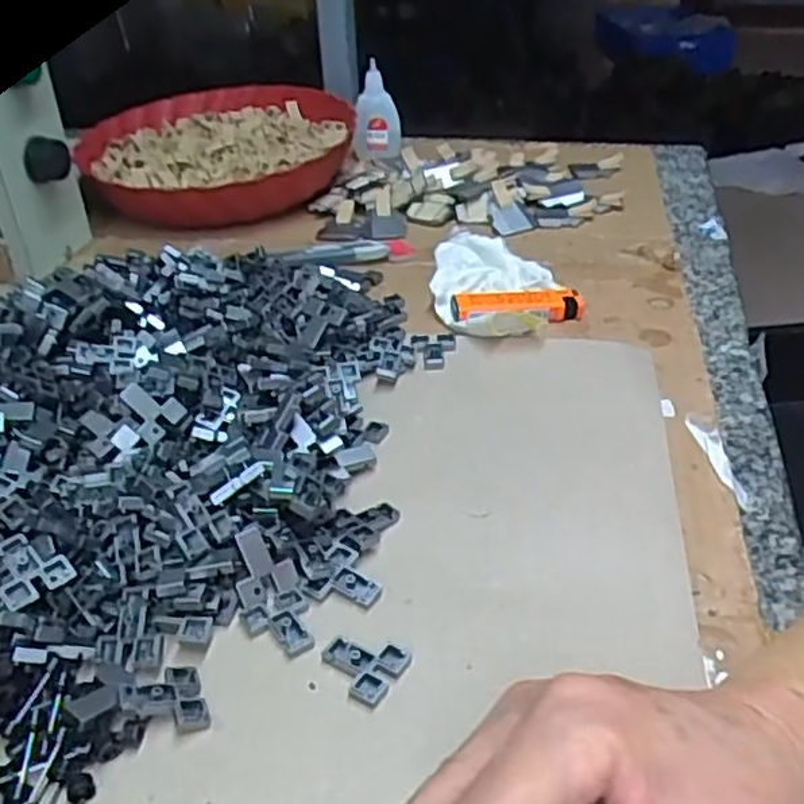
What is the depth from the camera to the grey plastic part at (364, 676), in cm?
31.6
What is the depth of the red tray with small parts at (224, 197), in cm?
73.7
